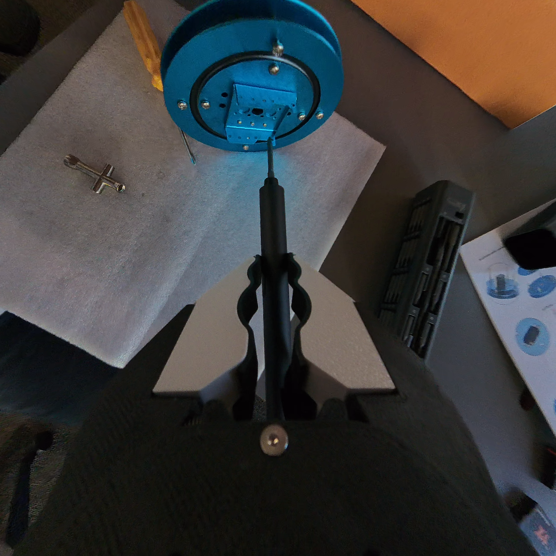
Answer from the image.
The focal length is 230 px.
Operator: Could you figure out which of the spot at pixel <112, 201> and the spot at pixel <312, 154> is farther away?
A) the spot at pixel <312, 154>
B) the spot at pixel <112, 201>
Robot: A) the spot at pixel <312, 154>
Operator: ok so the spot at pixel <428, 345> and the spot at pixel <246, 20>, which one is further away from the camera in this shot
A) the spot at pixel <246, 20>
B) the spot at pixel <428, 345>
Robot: B) the spot at pixel <428, 345>
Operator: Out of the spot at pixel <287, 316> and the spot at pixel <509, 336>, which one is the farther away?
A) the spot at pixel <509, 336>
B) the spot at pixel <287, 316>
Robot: A) the spot at pixel <509, 336>
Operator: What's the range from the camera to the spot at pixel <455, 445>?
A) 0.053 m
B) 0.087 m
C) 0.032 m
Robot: A) 0.053 m
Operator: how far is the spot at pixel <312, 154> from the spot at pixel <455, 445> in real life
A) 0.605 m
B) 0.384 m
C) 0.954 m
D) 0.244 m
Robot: D) 0.244 m
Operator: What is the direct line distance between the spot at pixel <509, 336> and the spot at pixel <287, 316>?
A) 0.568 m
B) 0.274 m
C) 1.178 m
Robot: B) 0.274 m
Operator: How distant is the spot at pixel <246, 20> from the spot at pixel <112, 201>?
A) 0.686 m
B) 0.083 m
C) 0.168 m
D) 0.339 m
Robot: C) 0.168 m
